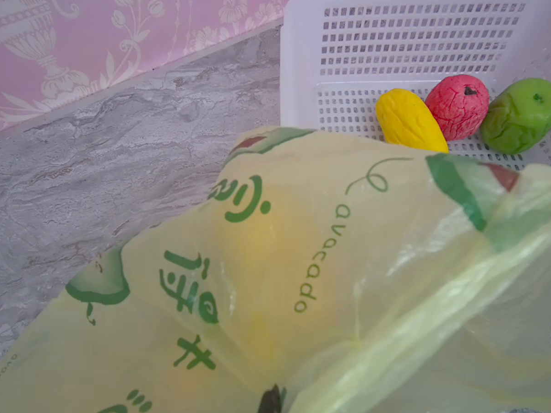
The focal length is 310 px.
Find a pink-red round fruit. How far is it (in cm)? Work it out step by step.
Position in the image: (456, 101)
Opposite edges: (446, 77), (475, 131)
Span in the image = √((475 − 446)² + (131 − 77)²) = 61 px
True span ≈ 7.0 cm
Depth = focal length × true span / span in the image = 310 × 7.0 / 61 = 35.6 cm
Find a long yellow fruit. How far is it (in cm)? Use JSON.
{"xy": [408, 122], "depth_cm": 35.8}
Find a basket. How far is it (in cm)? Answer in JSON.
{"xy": [365, 40], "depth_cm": 42.3}
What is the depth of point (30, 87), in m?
0.437
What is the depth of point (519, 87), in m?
0.343
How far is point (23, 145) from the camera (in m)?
0.425
